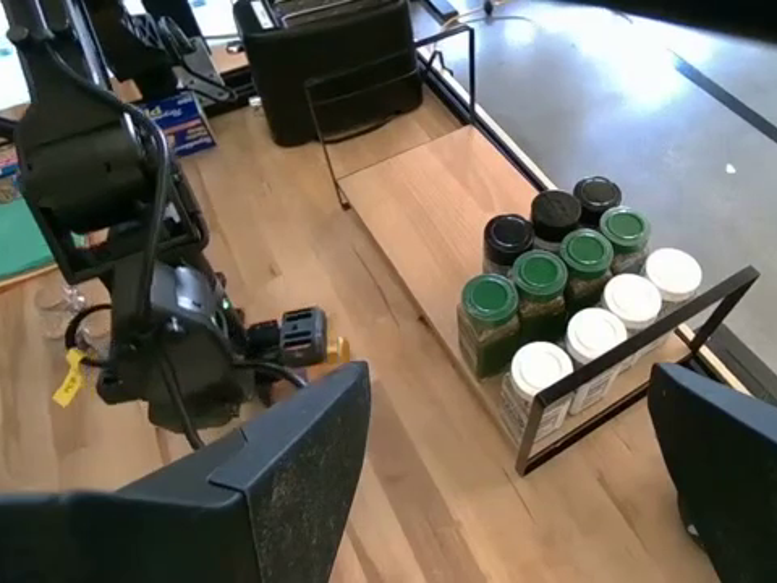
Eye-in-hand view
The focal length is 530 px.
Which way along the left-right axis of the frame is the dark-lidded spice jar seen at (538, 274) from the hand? Right
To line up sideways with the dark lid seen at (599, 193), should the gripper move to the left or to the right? Right
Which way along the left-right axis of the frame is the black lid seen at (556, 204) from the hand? Right
